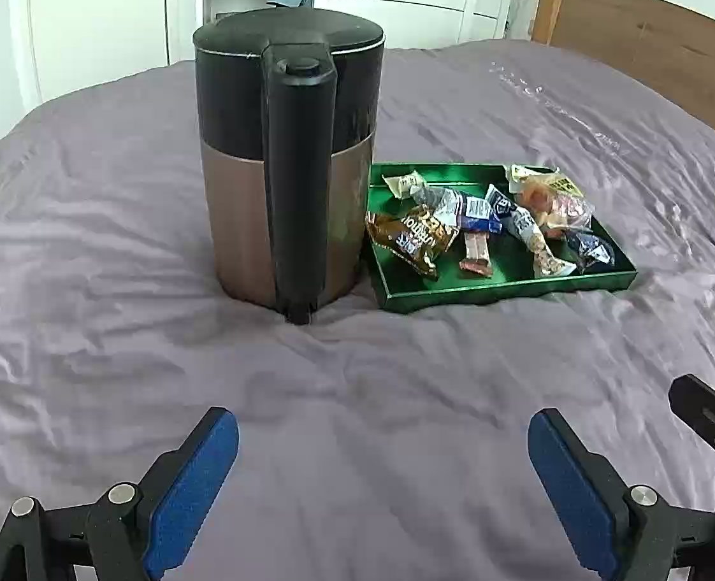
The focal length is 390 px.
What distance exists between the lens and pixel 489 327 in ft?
0.975

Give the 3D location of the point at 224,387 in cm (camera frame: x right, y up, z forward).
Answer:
(-8.6, -6.2, 23.9)

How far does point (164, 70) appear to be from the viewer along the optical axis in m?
0.808

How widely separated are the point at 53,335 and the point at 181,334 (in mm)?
119

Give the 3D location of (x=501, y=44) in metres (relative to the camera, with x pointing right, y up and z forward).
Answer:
(0.467, 0.836, 1.076)

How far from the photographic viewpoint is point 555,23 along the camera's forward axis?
1173 mm

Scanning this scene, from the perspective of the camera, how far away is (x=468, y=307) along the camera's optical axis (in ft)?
1.030

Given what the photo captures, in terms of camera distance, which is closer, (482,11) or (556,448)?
(556,448)

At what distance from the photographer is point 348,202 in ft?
0.878

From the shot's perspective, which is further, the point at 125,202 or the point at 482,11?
the point at 482,11

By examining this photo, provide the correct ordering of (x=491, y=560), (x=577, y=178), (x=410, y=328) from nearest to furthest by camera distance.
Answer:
(x=491, y=560), (x=410, y=328), (x=577, y=178)

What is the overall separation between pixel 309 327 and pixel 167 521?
22.4cm

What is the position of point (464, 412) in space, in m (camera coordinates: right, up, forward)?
(0.069, -0.079, 0.240)

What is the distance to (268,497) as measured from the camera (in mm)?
190

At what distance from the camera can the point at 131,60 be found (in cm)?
156.8

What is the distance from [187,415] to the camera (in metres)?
0.221

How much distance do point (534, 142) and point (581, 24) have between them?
3.540ft

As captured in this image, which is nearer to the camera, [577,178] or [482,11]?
[577,178]

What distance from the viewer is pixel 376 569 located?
0.165 m

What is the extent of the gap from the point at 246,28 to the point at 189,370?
0.715ft

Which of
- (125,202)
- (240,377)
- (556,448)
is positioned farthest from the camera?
(125,202)

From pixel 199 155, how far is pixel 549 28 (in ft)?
4.915

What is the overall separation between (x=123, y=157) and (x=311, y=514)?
1.653 ft
